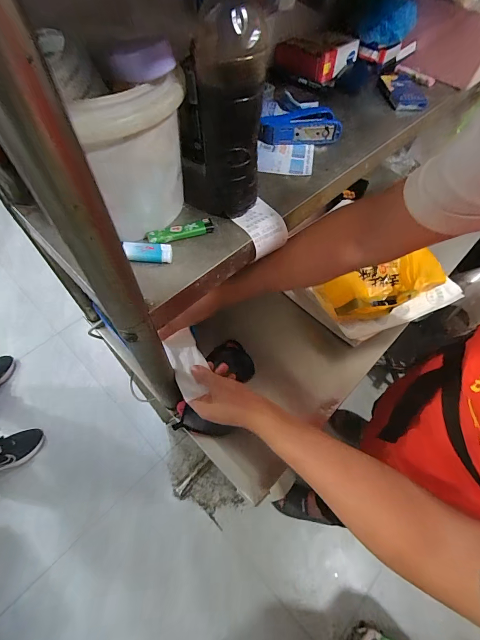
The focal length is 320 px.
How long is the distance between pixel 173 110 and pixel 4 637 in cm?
145.9

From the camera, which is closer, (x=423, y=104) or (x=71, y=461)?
(x=423, y=104)

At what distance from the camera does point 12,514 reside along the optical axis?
1.136 meters

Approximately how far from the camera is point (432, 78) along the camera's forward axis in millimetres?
621

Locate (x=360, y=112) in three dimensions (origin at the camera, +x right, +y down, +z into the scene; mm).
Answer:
(212, -365, 566)

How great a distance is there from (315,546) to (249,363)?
0.935 metres

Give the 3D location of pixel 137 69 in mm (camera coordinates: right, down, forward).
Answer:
(-82, -202, 258)

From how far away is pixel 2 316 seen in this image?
1.477 m

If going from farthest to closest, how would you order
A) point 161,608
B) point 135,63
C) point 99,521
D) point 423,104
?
point 99,521 → point 161,608 → point 423,104 → point 135,63

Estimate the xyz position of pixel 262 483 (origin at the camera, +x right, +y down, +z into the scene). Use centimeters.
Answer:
(3.7, 26.7, 52.3)

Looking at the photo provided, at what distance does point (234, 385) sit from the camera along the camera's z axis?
0.457 meters

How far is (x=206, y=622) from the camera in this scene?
101.8 centimetres

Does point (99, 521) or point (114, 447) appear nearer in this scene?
point (99, 521)

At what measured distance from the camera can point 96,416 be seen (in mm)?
1291

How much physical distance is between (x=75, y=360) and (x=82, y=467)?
440 mm

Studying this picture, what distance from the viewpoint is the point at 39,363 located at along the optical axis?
1367mm

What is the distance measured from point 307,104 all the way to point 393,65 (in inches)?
9.20

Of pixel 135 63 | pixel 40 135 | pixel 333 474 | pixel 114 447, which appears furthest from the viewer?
pixel 114 447

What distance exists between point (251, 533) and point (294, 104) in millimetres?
1285

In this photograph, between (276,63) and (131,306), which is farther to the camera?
(276,63)

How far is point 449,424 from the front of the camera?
411 mm

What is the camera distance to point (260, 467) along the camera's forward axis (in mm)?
536

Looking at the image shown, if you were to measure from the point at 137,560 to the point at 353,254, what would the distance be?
125.6 cm
